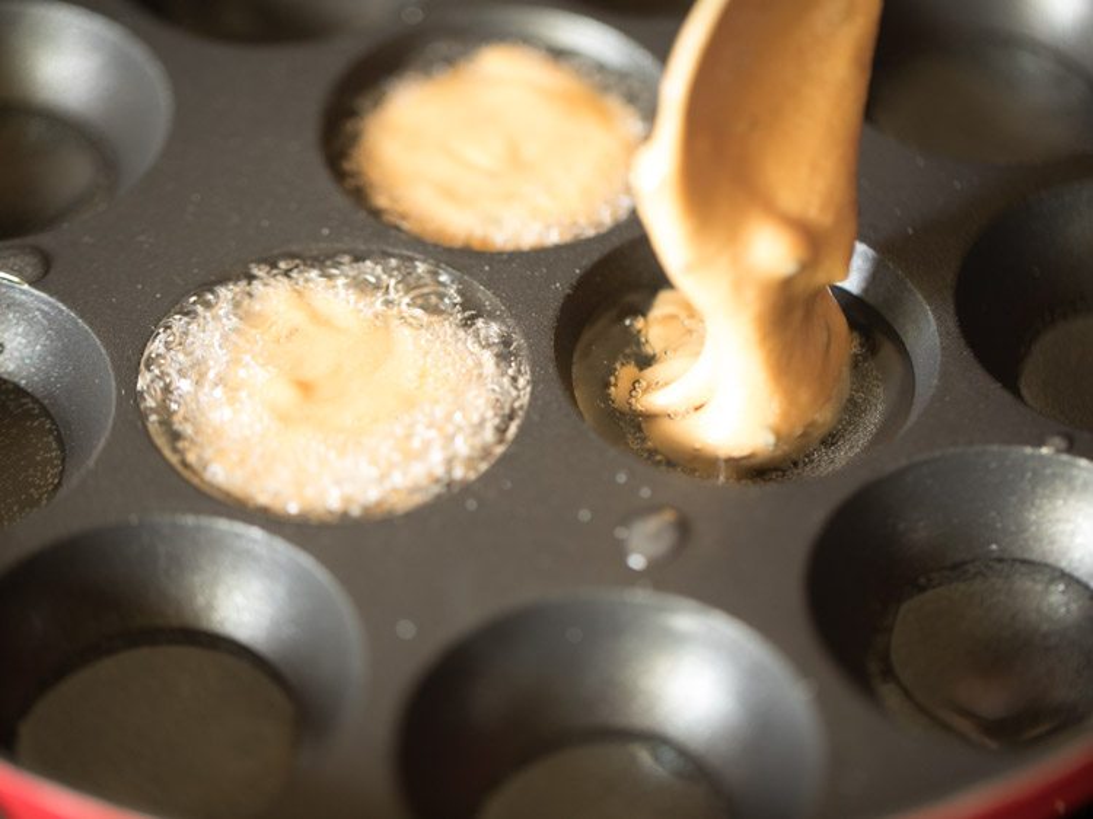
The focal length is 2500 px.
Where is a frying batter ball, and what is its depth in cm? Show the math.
Pixel: (334, 386)
Opposite edges: (142, 395), (526, 381)
Span in the image = √((526 − 142)² + (395 − 381)²) = 384 px
Physical span ≈ 4.6 cm
Distance = focal length × physical span / span in the image = 2500 × 4.6 / 384 = 29.9 cm
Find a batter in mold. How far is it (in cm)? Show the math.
Pixel: (497, 152)
Opposite edges: (349, 155), (637, 146)
Span in the image = √((637 − 349)² + (155 − 146)²) = 288 px
Physical span ≈ 3.8 cm
Distance = focal length × physical span / span in the image = 2500 × 3.8 / 288 = 33.0 cm
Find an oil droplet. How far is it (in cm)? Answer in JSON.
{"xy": [652, 537], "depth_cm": 27.5}
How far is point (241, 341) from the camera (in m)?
0.300
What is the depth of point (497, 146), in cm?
33.0
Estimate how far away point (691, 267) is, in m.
0.268
